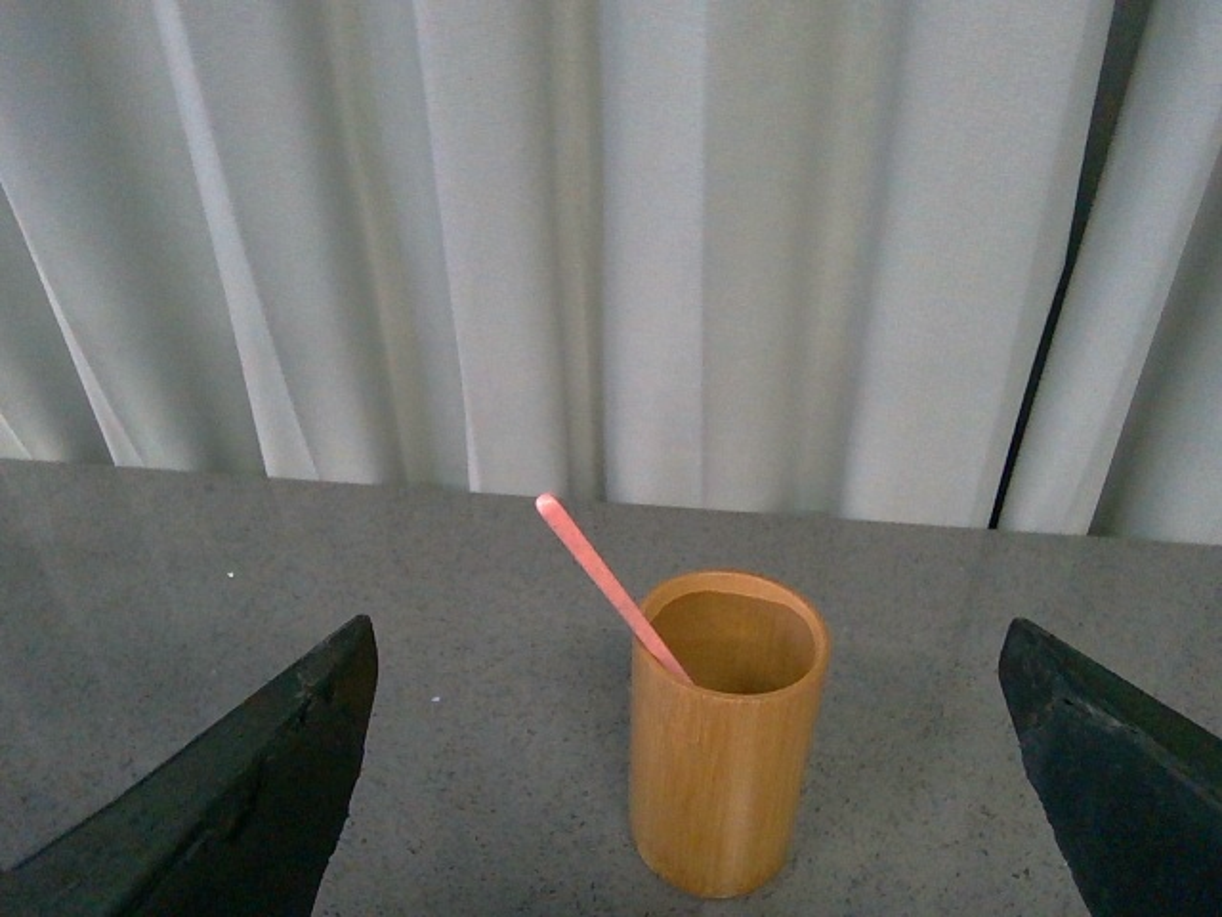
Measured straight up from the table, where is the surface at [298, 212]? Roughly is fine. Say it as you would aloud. two hundred thirty-six millimetres
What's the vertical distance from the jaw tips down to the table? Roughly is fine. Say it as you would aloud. two hundred seventy-nine millimetres
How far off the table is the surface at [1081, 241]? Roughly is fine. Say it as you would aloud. two hundred nineteen millimetres
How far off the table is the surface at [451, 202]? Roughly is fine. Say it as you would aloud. two hundred forty-six millimetres
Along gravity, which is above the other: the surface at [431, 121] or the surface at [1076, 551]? the surface at [431, 121]
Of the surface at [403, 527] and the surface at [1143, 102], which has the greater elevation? the surface at [1143, 102]
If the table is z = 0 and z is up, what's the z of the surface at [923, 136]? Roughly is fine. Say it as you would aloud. two hundred eighty-eight millimetres
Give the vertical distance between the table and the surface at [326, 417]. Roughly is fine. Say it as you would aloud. sixty-three millimetres
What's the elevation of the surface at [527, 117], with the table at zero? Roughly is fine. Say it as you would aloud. two hundred ninety-nine millimetres
